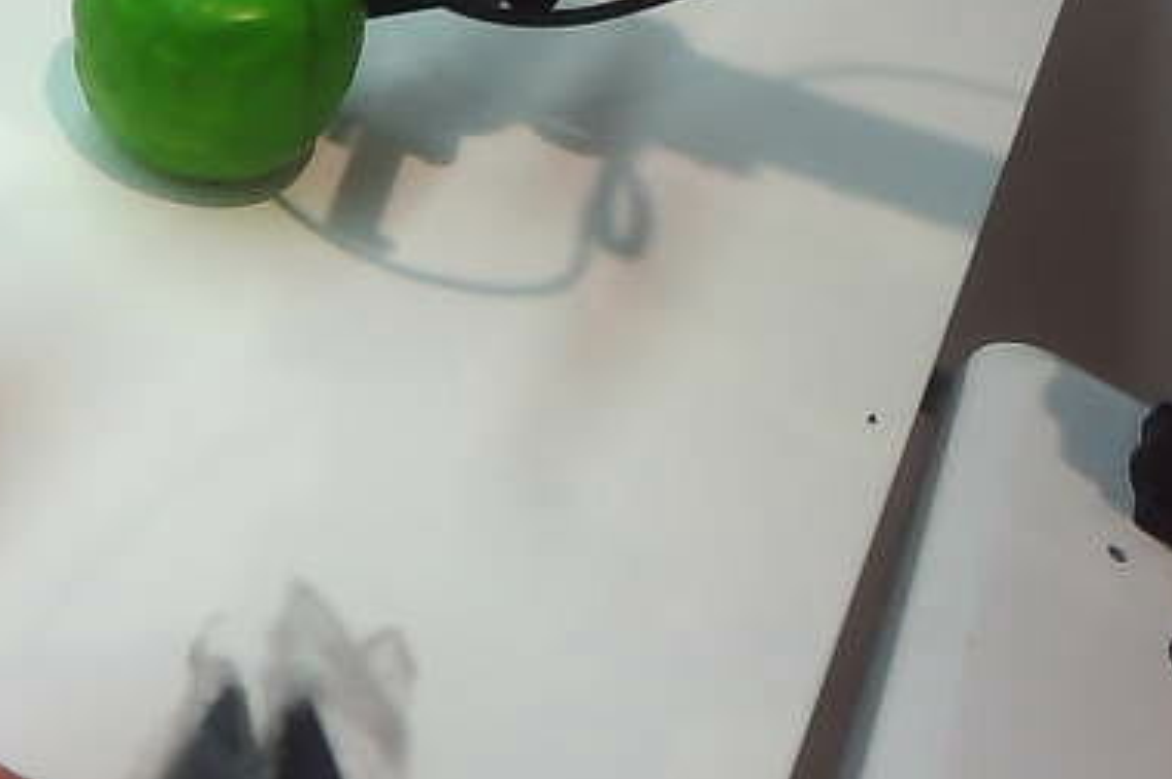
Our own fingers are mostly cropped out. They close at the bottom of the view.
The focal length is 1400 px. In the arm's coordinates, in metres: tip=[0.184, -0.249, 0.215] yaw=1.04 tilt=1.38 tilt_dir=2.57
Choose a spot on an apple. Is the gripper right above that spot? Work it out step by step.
Apple: at (214, 32)
Going straight down, the gripper lands: below the image
Offset right in the image ≈ -0.013 m
Offset up in the image ≈ 0.249 m
Image right, in the arm's axes = (cos(yaw), sin(yaw)) = (cos(1.04), sin(1.04)) = (0.506, 0.862)
Image up, in the arm's axes = (-sin(yaw), cos(yaw)) = (-0.862, 0.506)
Move = offset right * image right + offset up * image up = -0.013 * (0.506, 0.862) + 0.249 * (-0.862, 0.506) = (-0.221, 0.115) m
Goal = tip + move = (0.184, -0.249) + (-0.221, 0.115) = (-0.037, -0.134) m
Distance to move = sqrt((-0.221)^2 + 0.115^2) = 0.249 m
Lined up (within 0.02 m)? 0.249 >= 0.02, so no
